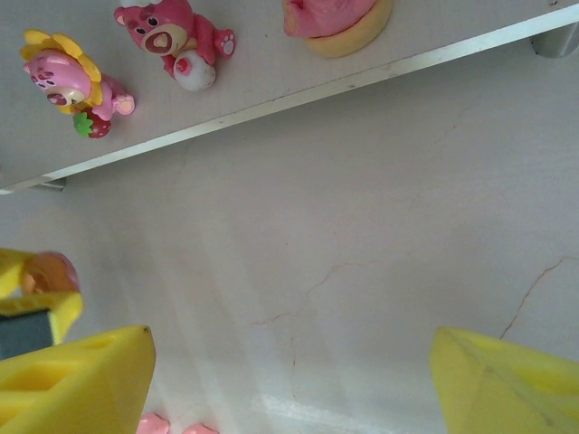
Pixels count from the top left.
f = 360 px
First claim: the pink bear at (166, 27) is not nearer the camera than the pink plastic piglet at (156, 420). Second claim: the pink plastic piglet at (156, 420) is not nearer the camera than the pink bear at (166, 27). Which is mistaken, the second claim or the first claim?
(a) the first claim
(b) the second claim
=> a
If the pink bear at (166, 27) were picked up and set down right beside the pink plastic piglet at (156, 420), would it have moved mostly away from the camera or toward the camera?
(a) toward the camera
(b) away from the camera
=> b
Trimming the image upward from its lower edge, which of the pink plastic piglet at (156, 420) or the pink bear at (166, 27) is the last to be trimmed off?
(a) the pink bear
(b) the pink plastic piglet
=> a
If the pink bear at (166, 27) slid sideways at a constant speed, which way, right or left, would get it out of the photo sooner?
(a) right
(b) left
=> b
